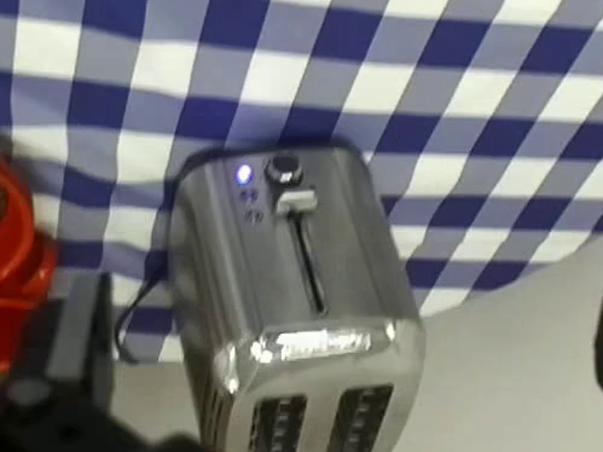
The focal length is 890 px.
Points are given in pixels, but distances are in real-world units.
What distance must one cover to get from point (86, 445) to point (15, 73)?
0.474 meters

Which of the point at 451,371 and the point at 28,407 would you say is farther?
the point at 451,371

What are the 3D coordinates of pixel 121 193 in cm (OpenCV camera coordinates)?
(-13.0, -2.3, 62.8)

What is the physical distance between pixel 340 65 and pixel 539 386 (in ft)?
1.331

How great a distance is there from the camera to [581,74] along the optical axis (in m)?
0.635

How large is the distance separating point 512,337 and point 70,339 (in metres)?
0.786

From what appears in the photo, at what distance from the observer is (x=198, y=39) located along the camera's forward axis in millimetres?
545

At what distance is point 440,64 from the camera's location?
1.977 ft

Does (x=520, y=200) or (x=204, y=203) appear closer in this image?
(x=204, y=203)

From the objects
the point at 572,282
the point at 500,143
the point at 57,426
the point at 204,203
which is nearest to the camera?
the point at 57,426

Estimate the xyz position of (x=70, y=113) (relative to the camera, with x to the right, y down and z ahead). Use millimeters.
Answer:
(-152, -74, 567)

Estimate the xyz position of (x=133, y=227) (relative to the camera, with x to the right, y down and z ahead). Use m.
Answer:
(-0.127, 0.001, 0.656)

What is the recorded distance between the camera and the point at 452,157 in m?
0.672

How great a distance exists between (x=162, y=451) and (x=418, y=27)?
1.685 ft

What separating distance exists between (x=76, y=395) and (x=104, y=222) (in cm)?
54.3

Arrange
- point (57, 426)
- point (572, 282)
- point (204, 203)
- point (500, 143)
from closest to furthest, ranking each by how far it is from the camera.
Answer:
point (57, 426) → point (204, 203) → point (500, 143) → point (572, 282)

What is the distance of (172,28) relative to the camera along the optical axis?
535 millimetres

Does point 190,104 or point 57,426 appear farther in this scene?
point 190,104

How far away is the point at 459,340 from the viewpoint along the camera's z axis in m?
0.910

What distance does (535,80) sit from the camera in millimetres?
631

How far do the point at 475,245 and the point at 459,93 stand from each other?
0.545 ft

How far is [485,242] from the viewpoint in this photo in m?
0.747

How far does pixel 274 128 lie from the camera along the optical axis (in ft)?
2.008
